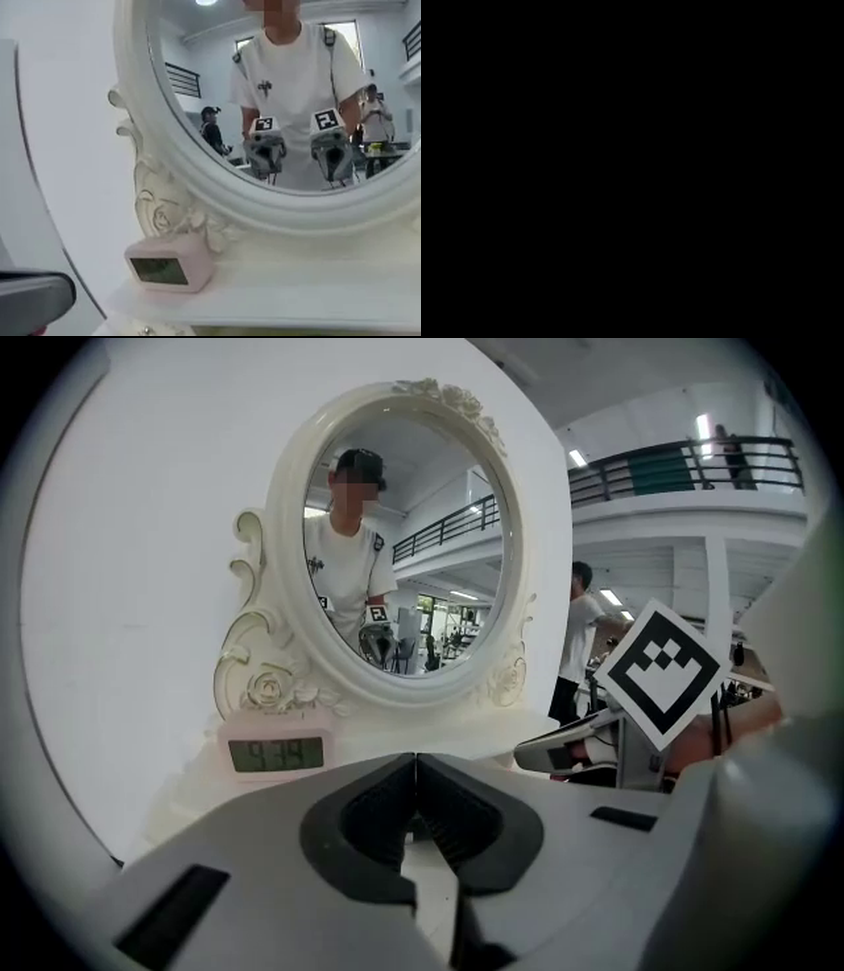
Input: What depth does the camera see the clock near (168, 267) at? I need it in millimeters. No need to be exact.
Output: 289
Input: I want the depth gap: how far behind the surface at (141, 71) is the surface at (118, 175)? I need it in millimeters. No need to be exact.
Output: 79
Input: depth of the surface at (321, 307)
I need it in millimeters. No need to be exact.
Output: 170
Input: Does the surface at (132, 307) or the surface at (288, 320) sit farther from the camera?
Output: surface at (132, 307)
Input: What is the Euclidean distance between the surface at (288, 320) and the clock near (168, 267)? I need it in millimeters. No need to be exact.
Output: 182
